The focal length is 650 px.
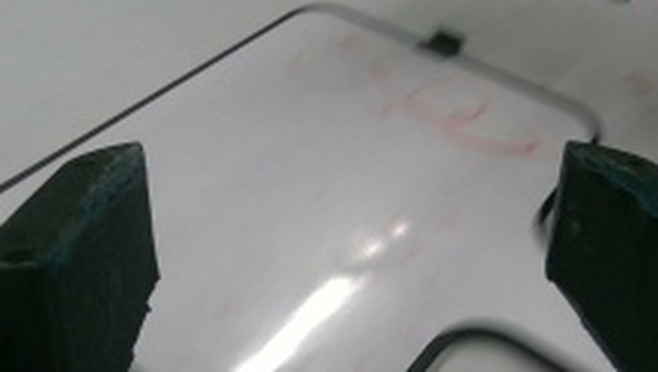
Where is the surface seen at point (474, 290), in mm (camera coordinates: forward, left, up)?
(200, -45, -33)

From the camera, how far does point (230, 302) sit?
196 millimetres

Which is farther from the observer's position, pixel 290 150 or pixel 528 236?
pixel 290 150

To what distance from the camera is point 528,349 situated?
0.188 metres

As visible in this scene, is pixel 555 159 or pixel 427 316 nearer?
pixel 427 316

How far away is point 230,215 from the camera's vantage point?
0.222 m

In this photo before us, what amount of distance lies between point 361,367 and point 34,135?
164 millimetres

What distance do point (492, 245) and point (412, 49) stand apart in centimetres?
11.9

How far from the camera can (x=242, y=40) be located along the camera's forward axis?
0.995ft

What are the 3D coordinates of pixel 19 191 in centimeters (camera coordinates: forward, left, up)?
(23.3, 11.2, -0.2)

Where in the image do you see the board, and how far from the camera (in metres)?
(329,171), 0.238 metres

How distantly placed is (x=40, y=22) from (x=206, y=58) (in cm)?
9.2

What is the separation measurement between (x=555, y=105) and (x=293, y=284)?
0.457 feet

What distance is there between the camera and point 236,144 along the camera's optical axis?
0.249 meters

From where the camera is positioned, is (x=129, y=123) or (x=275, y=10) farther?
(x=275, y=10)

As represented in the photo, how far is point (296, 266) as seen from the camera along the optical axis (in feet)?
0.675

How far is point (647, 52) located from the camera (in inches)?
11.93

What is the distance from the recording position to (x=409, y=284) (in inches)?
7.93
